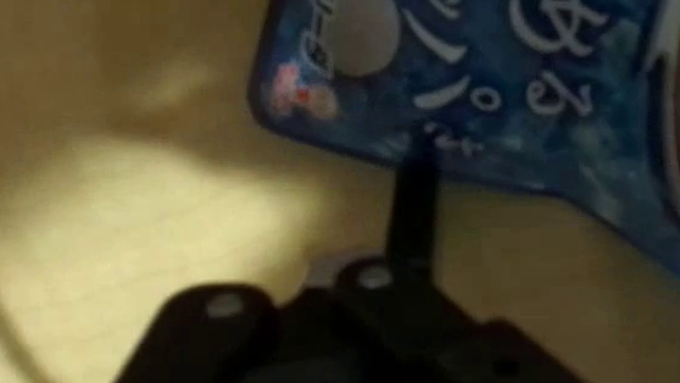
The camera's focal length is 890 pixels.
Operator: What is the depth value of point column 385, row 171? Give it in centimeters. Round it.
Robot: 17 cm
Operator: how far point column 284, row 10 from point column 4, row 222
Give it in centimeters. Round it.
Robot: 8 cm
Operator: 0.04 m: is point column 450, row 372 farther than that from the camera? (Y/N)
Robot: Y
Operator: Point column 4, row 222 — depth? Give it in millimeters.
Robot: 195 mm
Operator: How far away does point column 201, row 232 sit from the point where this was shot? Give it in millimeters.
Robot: 185 mm
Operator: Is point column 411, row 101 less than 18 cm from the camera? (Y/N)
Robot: Y
